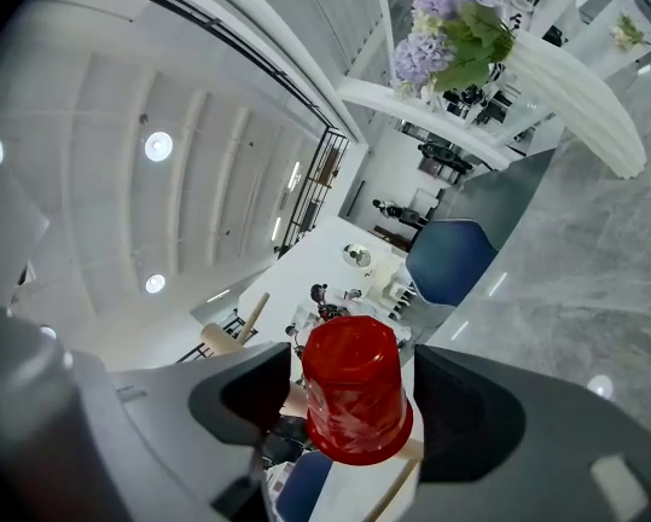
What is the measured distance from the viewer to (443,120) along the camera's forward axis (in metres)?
1.474

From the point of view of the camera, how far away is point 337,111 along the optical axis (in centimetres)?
258.3

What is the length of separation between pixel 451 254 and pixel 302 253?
3250 mm

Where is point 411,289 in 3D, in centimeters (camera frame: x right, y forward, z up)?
(145.6, 288.2, -49.5)

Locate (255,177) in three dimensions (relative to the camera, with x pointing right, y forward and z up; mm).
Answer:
(-2674, 6355, 3104)

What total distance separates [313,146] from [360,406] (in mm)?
8724

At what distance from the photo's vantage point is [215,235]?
6231 millimetres

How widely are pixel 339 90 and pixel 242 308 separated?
5.438 meters

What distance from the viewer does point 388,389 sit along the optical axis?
6.5cm

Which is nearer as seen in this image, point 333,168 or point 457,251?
point 457,251

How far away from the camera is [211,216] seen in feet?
18.813

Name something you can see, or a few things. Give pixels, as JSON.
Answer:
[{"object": "wooden peg", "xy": [391, 492]}]

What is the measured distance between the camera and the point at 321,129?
603.3cm

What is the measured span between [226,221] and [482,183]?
24.364 feet

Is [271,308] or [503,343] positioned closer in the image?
[503,343]

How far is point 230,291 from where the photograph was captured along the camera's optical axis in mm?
6776

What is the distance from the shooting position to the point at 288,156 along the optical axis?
705.6cm

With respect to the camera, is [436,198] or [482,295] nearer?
[482,295]
